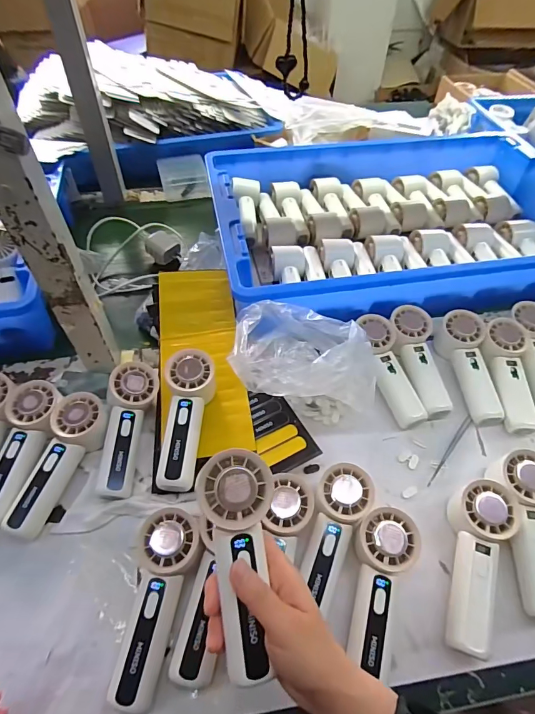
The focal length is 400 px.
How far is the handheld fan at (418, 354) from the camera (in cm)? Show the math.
Edge pixels: (405, 304), (433, 418)
Actual size: about 15.5 cm
Apparent size = sqrt((433 - 405)^2 + (418 - 304)^2) = 117 px
Distance from the camera = focal length * actual size / apparent size = 400 * 15.5 / 117 = 53.0 cm
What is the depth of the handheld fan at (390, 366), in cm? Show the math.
Edge pixels: (368, 314), (411, 426)
Actual size: about 15.7 cm
Apparent size = sqrt((411 - 368)^2 + (426 - 314)^2) = 120 px
Distance from the camera = focal length * actual size / apparent size = 400 * 15.7 / 120 = 52.3 cm
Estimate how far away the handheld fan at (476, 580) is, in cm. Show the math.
Edge pixels: (492, 480), (452, 648)
Actual size: about 16.8 cm
Apparent size = sqrt((492 - 452)^2 + (648 - 480)^2) = 173 px
Distance from the camera = focal length * actual size / apparent size = 400 * 16.8 / 173 = 38.8 cm
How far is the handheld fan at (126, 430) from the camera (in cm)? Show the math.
Edge pixels: (136, 361), (118, 499)
Actual size: about 16.0 cm
Apparent size = sqrt((136 - 118)^2 + (499 - 361)^2) = 139 px
Distance from the camera = focal length * actual size / apparent size = 400 * 16.0 / 139 = 46.0 cm
